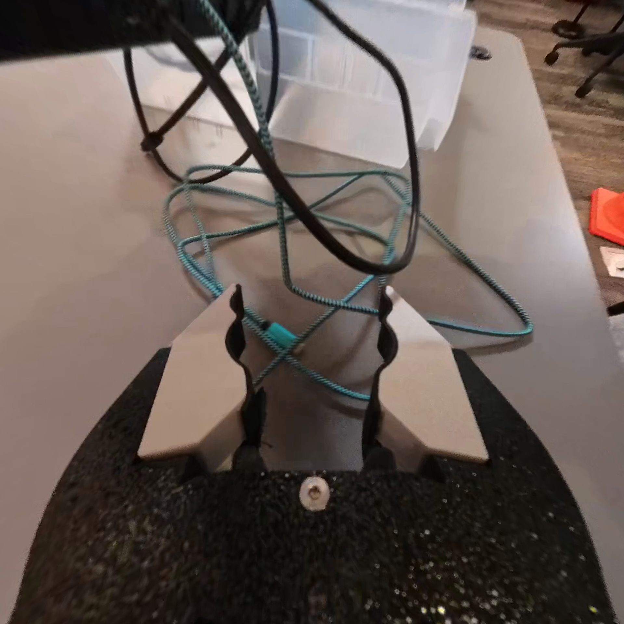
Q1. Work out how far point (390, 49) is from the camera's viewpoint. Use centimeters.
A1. 16.4 cm

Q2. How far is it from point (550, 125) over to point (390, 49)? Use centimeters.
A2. 208.7 cm

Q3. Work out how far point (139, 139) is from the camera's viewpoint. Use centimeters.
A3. 23.2 cm

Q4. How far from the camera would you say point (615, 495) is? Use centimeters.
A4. 14.2 cm

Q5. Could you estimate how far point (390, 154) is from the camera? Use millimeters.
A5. 229 mm

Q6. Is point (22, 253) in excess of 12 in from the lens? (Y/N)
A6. N

